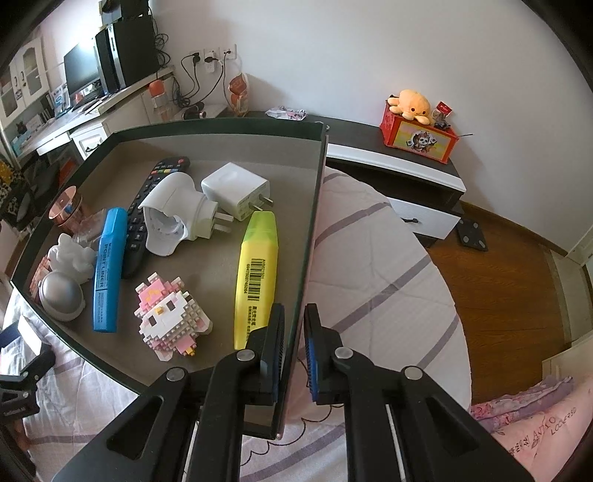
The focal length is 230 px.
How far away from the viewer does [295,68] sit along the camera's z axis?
0.79m

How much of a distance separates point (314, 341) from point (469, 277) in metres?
1.31

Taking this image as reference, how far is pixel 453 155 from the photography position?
958 millimetres

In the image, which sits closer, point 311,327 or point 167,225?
point 311,327

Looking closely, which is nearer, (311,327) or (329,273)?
(311,327)

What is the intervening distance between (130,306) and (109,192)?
170 millimetres

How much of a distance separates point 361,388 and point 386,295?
10.9cm

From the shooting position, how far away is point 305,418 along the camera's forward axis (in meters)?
0.11

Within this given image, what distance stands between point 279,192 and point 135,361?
0.611 feet

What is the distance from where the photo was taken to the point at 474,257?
1036 mm

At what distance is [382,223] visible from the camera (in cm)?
19.3

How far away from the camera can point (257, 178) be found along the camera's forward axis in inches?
7.30

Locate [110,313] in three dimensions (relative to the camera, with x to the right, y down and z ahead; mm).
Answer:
(-126, 41, 117)

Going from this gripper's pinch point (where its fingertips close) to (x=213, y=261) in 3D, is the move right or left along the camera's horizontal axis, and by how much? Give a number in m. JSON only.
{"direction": "left", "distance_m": 0.059}

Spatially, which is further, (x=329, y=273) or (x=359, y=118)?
(x=359, y=118)

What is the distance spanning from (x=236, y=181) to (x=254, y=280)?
9.0cm

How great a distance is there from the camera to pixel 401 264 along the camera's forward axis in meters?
0.17

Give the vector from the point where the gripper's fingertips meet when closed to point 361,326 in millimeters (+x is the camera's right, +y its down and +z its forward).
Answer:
(46, 12, 14)

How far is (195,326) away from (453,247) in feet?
4.47

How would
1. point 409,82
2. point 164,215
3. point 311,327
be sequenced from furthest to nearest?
point 409,82
point 164,215
point 311,327

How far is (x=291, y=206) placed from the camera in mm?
198

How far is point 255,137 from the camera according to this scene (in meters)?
0.21

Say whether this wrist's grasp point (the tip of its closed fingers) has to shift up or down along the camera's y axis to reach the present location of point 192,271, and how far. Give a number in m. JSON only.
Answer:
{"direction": "up", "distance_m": 0.023}

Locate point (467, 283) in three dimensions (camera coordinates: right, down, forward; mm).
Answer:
(934, 158, 944)

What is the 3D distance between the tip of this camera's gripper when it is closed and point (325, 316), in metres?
0.03

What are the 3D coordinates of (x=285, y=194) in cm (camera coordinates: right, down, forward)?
(-0.5, -5.5, 20.6)

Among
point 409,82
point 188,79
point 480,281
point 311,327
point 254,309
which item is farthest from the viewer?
point 480,281
